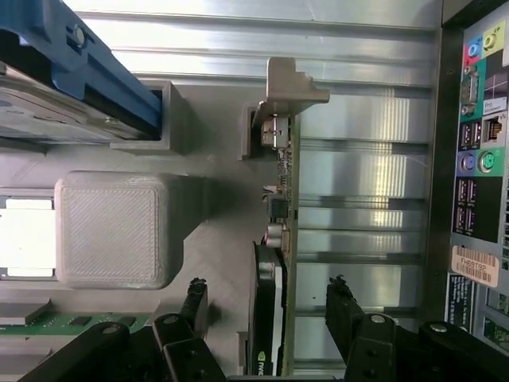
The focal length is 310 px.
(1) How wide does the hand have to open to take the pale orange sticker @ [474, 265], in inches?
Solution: Probably around 0.7in.
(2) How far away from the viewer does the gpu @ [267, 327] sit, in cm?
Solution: Somewhere near 14.2cm.
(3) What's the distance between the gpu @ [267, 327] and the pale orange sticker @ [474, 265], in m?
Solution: Roughly 0.135m in a straight line.
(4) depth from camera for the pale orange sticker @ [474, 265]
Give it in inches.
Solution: 7.3in, roughly.
